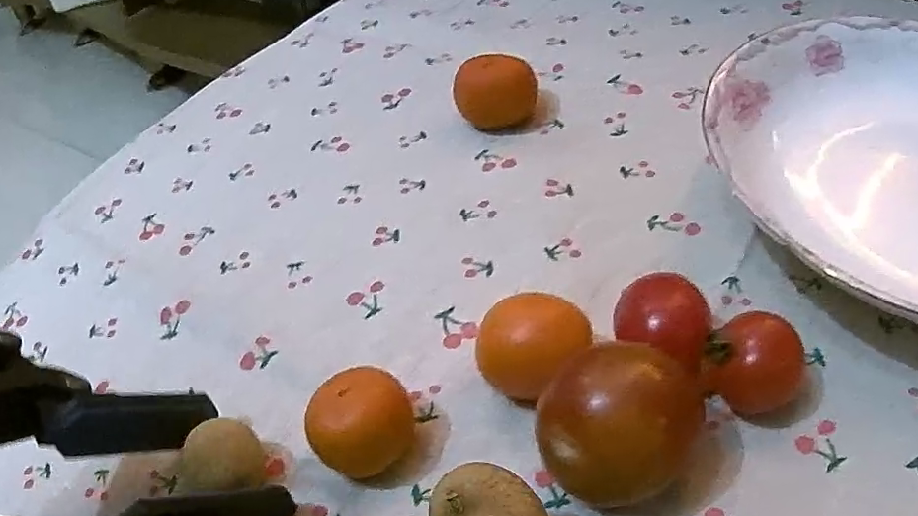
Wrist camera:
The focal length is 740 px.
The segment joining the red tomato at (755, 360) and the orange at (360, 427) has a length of 4in.
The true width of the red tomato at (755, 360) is 1in.
